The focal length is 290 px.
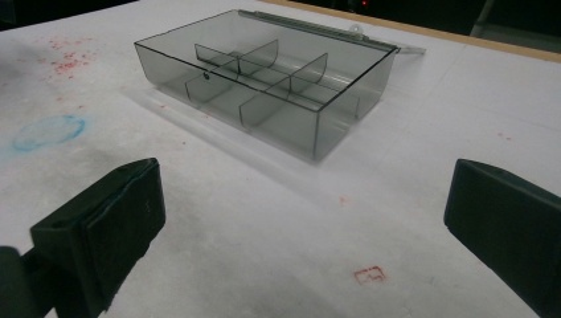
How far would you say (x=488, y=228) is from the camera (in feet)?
0.246

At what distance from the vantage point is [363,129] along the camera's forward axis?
224mm

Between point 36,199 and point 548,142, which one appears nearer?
point 36,199

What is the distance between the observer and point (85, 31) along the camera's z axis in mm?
389

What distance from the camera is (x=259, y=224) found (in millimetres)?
158

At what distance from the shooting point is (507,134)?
8.66 inches

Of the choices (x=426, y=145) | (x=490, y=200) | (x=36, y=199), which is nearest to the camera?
(x=490, y=200)

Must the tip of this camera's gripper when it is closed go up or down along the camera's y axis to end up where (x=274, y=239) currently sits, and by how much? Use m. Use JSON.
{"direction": "down", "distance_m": 0.036}

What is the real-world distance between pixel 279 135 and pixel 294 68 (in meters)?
0.130

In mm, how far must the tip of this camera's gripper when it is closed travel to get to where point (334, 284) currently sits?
58

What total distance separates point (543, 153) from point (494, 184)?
186 millimetres

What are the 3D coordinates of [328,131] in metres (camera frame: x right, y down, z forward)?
(0.031, -0.017, 0.183)

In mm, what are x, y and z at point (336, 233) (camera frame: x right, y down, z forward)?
(30, 40, 154)

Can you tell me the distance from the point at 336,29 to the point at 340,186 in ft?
0.527

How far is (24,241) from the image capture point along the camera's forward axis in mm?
149

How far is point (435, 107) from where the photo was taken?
24.7 centimetres

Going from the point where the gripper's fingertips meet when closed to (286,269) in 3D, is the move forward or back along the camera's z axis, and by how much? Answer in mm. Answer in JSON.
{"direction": "forward", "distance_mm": 26}

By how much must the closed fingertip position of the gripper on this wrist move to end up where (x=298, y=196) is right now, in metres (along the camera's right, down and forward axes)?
(0.002, 0.016, 0.061)

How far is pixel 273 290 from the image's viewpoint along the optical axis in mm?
131

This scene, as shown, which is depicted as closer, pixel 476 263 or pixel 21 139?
pixel 476 263

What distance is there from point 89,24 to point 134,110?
0.271 m

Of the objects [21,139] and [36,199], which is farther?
[21,139]

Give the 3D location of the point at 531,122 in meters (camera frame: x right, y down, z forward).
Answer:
(0.204, -0.029, 0.232)

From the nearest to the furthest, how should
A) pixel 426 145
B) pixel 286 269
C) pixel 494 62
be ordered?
pixel 286 269 → pixel 426 145 → pixel 494 62

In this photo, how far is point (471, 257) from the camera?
143 millimetres

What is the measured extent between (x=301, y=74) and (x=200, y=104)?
0.288ft

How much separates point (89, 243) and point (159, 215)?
0.091 feet
